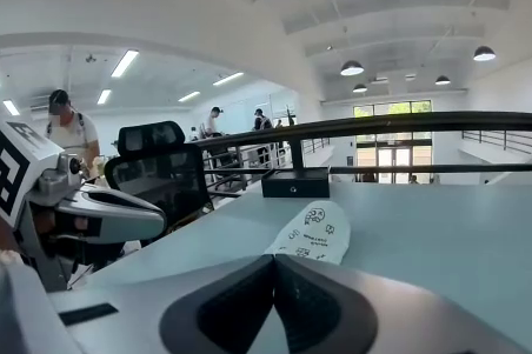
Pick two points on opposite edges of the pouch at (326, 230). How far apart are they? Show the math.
True size ≈ 13.8 cm
Opposite edges: (285, 225), (350, 234)
Size in pixels = sqrt((350 - 285)^2 + (234 - 225)^2) = 66 px
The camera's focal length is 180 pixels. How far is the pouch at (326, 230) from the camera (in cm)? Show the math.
Depth = focal length * true size / size in pixels = 180 * 13.8 / 66 = 37.6 cm
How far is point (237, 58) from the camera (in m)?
2.669
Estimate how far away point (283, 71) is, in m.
3.884
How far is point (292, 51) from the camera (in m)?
4.226
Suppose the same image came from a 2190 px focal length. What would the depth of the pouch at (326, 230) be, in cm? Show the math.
Depth = focal length * true size / size in pixels = 2190 * 13.8 / 66 = 457.9 cm
